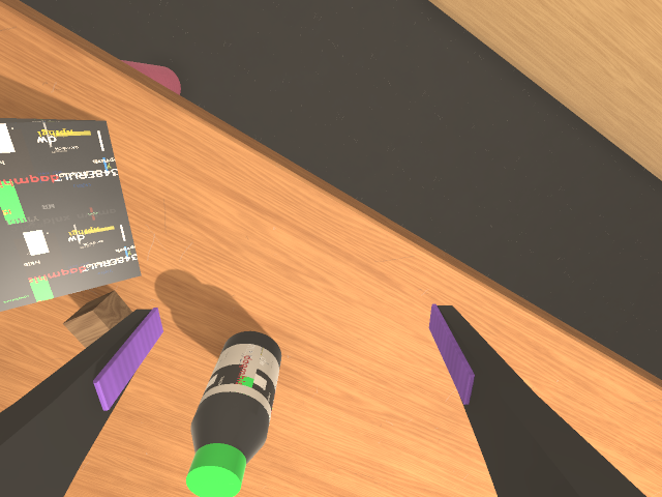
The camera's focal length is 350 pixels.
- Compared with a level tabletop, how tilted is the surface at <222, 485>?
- Approximately 0°
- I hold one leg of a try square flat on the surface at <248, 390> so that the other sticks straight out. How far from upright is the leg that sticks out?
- Approximately 90°
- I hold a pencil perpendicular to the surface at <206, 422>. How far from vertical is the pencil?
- Approximately 62°
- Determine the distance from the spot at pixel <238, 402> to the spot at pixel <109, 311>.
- Approximately 118 millimetres
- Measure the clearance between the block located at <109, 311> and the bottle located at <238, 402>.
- Approximately 70 millimetres
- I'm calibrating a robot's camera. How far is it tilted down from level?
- Approximately 66°
